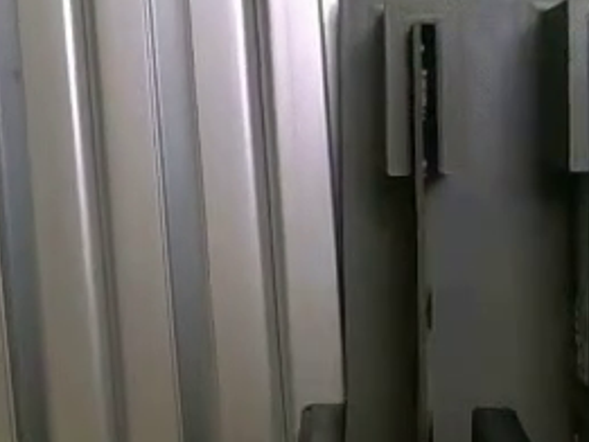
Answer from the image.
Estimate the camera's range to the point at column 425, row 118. 18.2 cm.
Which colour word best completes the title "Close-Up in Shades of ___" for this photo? Grey
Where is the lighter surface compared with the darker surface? To the left of it
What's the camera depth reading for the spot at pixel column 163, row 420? 21.4 cm.
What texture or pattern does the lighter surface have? It has long, roughly vertical ridges and grooves.
